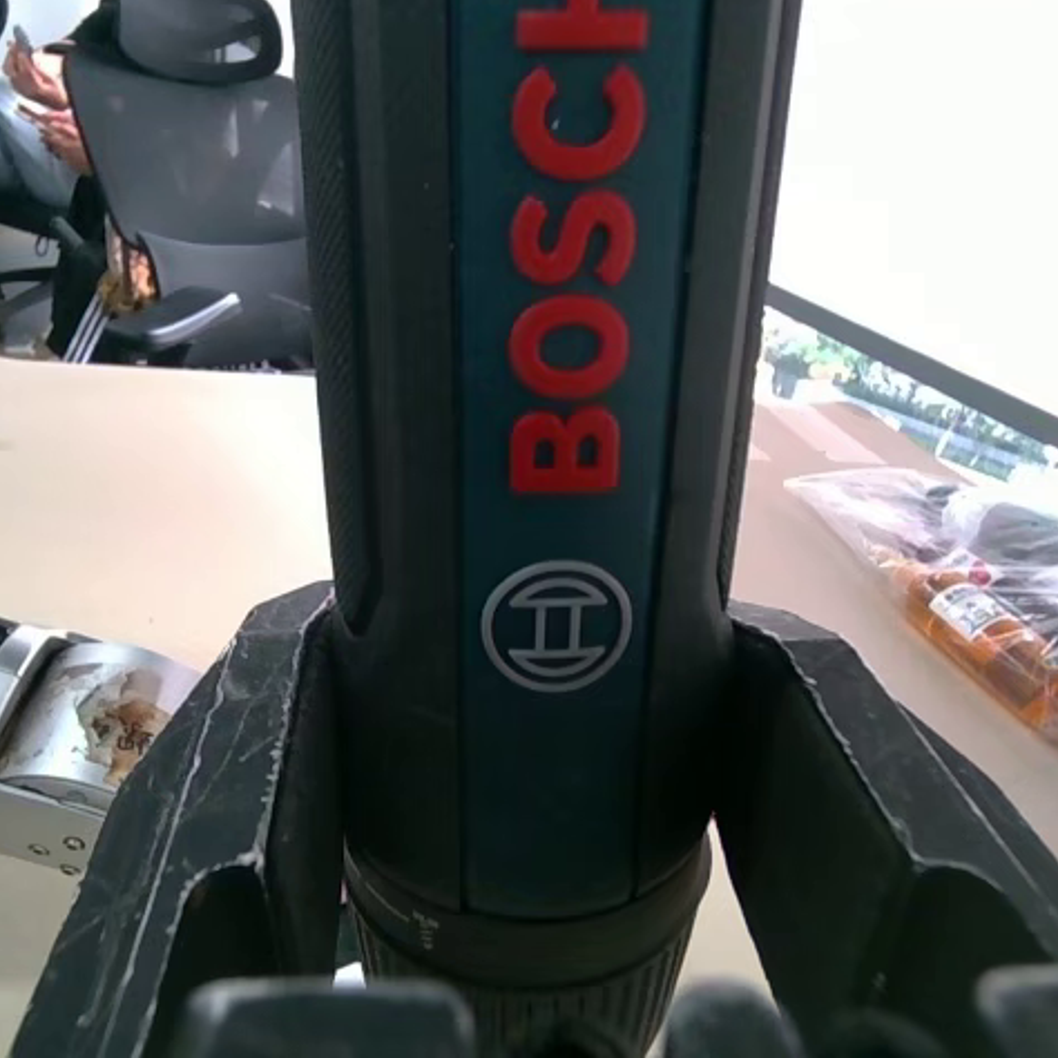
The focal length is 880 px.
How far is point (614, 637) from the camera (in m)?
0.068
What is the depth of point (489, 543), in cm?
6.4
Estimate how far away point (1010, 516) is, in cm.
56.4
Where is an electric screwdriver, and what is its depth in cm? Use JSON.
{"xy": [541, 164], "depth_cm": 5.7}
